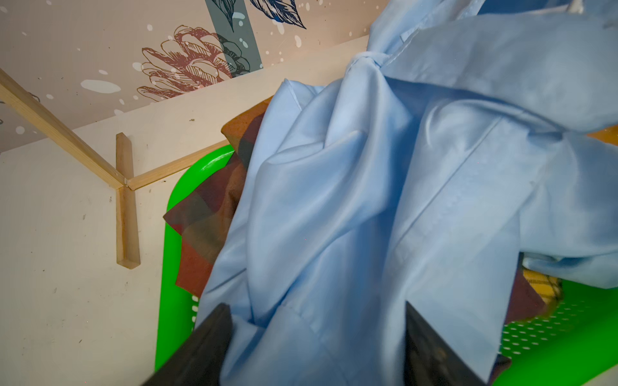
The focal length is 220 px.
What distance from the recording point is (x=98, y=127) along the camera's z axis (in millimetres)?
477

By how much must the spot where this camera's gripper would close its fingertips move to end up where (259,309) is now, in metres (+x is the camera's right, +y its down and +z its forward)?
(-0.022, 0.002, 0.006)

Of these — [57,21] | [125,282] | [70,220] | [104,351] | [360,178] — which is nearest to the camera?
[360,178]

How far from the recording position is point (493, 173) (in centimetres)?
8.8

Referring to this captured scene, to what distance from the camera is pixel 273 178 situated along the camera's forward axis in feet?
0.433

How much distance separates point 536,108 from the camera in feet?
0.265

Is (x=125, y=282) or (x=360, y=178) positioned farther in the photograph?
(x=125, y=282)

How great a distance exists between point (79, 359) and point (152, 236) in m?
0.133

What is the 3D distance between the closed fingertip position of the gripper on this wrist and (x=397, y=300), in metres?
0.040

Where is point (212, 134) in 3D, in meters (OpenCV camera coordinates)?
(-0.186, -0.099, 0.425)

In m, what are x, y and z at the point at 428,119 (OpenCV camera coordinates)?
(0.058, -0.031, 0.104)

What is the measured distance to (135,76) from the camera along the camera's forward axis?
500mm

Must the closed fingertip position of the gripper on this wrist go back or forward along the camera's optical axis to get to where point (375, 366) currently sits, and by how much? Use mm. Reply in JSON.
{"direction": "back", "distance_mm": 18}

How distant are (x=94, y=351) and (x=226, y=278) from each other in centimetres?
23.2

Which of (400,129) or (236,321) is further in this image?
(400,129)

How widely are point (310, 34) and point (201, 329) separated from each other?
2.278 ft

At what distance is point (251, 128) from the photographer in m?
0.199

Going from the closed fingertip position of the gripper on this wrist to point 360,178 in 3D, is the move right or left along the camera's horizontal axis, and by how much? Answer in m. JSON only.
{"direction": "right", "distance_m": 0.029}

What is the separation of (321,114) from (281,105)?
3.9 cm

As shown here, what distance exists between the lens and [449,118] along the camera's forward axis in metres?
0.097

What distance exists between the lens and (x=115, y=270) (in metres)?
0.282

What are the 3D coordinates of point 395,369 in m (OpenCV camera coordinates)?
(0.027, 0.052, 0.067)

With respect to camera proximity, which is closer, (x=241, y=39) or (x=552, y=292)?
(x=552, y=292)

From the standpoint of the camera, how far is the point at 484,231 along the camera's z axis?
0.088 metres

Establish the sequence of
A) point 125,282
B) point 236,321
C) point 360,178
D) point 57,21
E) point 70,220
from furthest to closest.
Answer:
point 57,21
point 70,220
point 125,282
point 360,178
point 236,321

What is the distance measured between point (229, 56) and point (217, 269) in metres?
0.572

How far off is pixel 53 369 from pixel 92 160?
0.224 meters
